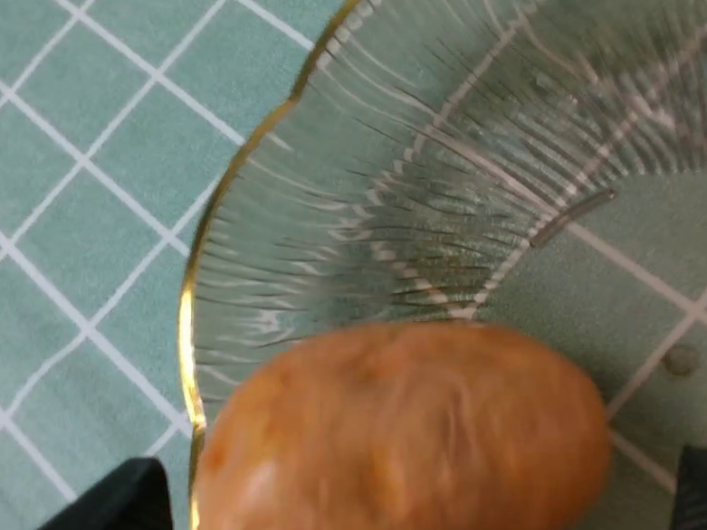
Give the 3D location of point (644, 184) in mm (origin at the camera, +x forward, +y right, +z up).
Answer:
(231, 83, 23)

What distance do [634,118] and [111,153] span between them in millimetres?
176

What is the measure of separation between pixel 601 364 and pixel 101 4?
227mm

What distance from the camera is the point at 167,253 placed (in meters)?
0.27

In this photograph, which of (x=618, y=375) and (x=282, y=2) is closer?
(x=618, y=375)

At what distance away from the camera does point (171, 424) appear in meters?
0.25

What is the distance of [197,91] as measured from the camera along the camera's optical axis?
292mm

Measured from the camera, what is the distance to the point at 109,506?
0.10 m

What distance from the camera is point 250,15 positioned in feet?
0.97

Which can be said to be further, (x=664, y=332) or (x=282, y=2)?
(x=282, y=2)

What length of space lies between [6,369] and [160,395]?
0.195 ft

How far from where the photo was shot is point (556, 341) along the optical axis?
22.4cm

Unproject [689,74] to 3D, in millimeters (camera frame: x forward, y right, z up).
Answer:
(233, 96, 54)

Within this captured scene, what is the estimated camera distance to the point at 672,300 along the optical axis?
219 mm

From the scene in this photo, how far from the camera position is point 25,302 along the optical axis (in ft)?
0.94

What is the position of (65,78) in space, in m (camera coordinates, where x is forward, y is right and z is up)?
(0.313, -0.106, 0.069)

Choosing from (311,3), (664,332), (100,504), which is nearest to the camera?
(100,504)

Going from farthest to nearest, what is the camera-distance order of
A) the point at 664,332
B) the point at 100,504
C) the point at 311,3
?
the point at 311,3
the point at 664,332
the point at 100,504

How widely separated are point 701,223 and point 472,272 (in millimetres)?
64

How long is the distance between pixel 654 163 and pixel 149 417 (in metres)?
0.17

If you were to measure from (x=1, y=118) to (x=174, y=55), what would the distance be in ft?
0.24

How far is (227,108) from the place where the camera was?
285 millimetres
